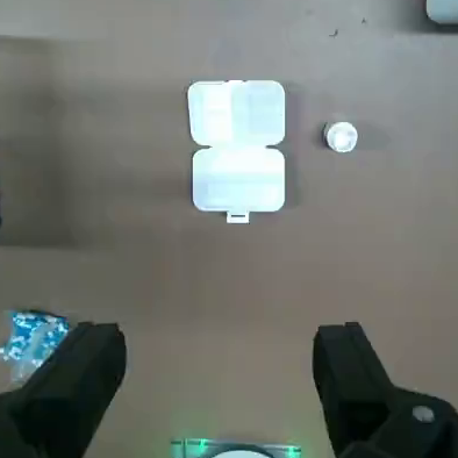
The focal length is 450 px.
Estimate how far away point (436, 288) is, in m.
0.583
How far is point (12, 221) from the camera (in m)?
0.594
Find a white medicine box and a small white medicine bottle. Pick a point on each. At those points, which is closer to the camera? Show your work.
White medicine box: pixel (235, 148), depth ≈ 53.3 cm
Small white medicine bottle: pixel (342, 138), depth ≈ 48.4 cm
Depths: 48.4 < 53.3
Closer to the camera: small white medicine bottle
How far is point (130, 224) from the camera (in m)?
0.585
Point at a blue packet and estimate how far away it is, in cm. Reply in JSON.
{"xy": [35, 337], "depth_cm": 60.8}
